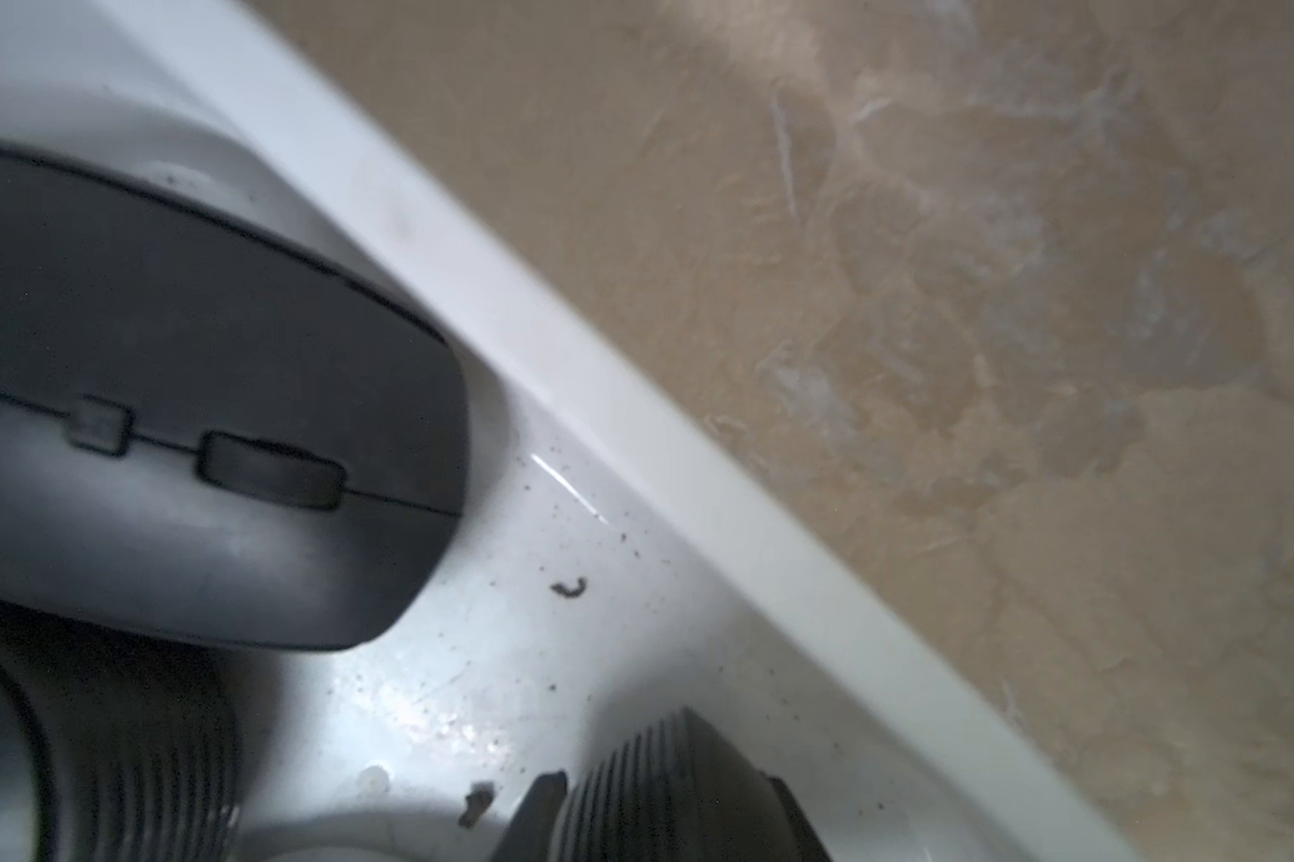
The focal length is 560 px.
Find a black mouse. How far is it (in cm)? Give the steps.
Location: (172, 424)
Endpoints: (98, 623), (193, 205)
Size in pixels = √((193 - 98)² + (623 - 205)²) = 429 px
Real size ≈ 5.6 cm
Distance from the camera = focal length × real size / size in pixels = 560 × 5.6 / 429 = 7.3 cm
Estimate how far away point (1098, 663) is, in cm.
10.9
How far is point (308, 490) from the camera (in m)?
0.08
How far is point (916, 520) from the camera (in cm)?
10.6
